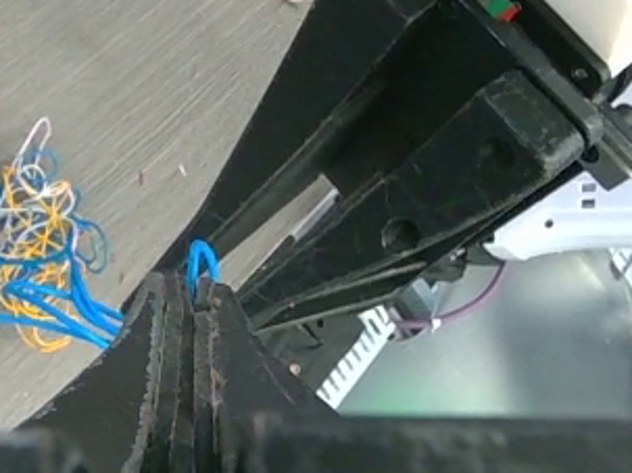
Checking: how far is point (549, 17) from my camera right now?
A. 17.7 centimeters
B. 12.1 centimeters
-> A
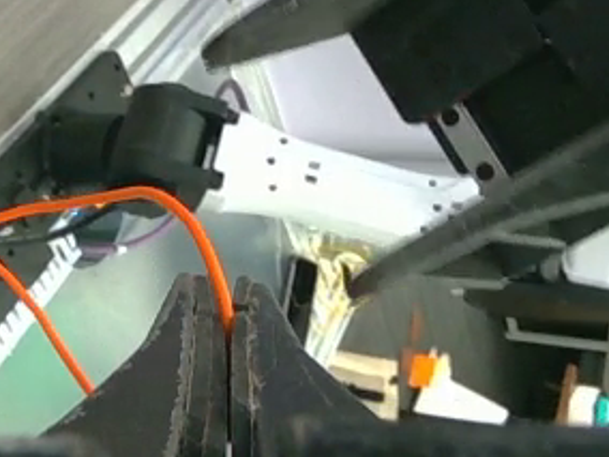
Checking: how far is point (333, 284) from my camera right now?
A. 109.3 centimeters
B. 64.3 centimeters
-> A
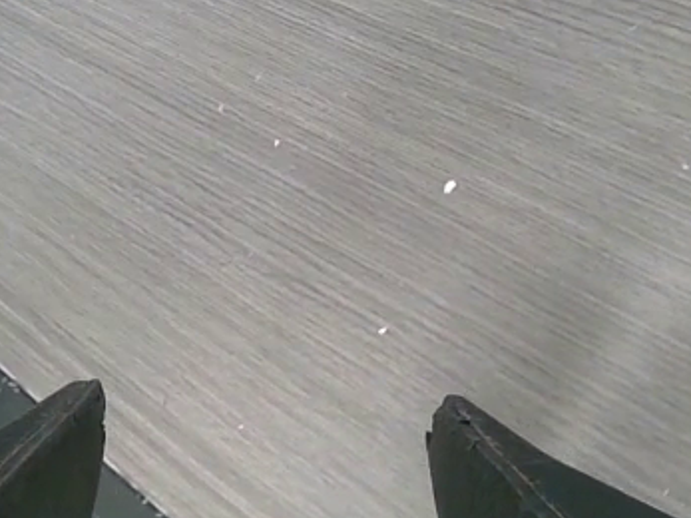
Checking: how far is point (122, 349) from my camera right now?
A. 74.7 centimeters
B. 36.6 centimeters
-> B
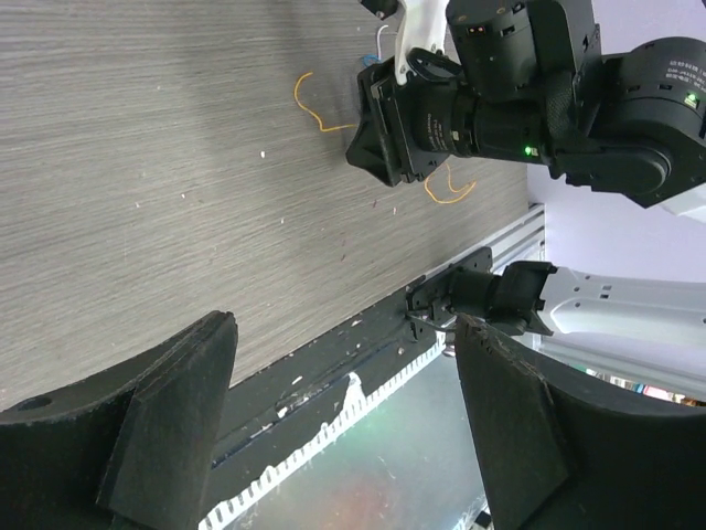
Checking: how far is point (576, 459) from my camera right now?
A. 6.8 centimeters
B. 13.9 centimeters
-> A
